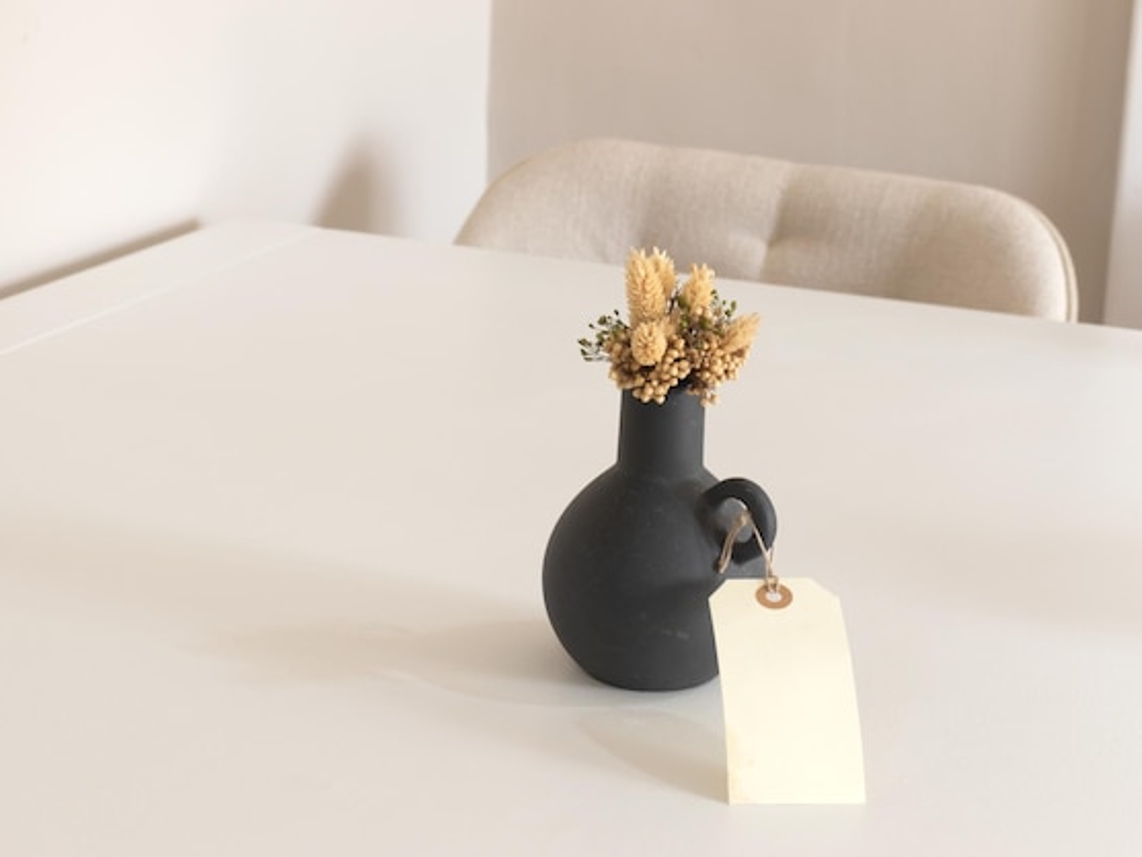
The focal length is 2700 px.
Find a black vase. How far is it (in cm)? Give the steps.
Pixel: (650, 553)
Endpoints: (619, 685), (689, 395)
Apparent size = √((689 − 619)² + (685 − 395)²) = 298 px
Actual size ≈ 14.5 cm
Distance = focal length × actual size ÷ apparent size = 2700 × 14.5 ÷ 298 = 131.4 cm
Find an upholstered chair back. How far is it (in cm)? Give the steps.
Pixel: (785, 227)
Endpoints: (489, 190), (1069, 257)
Apparent size = √((1069 − 489)² + (257 − 190)²) = 584 px
Actual size ≈ 51.7 cm
Distance = focal length × actual size ÷ apparent size = 2700 × 51.7 ÷ 584 = 239.0 cm
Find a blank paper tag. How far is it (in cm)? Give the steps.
Pixel: (787, 697)
Endpoints: (760, 580), (808, 802)
Apparent size = √((808 − 760)² + (802 − 580)²) = 227 px
Actual size ≈ 10.6 cm
Distance = focal length × actual size ÷ apparent size = 2700 × 10.6 ÷ 227 = 126.1 cm
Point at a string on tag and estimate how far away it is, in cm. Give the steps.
Pixel: (769, 574)
Endpoints: (736, 502), (781, 609)
Apparent size = √((781 − 736)² + (609 − 502)²) = 116 px
Actual size ≈ 5.5 cm
Distance = focal length × actual size ÷ apparent size = 2700 × 5.5 ÷ 116 = 128.0 cm
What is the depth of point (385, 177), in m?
2.81
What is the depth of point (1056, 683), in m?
1.36
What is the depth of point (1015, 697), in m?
1.34
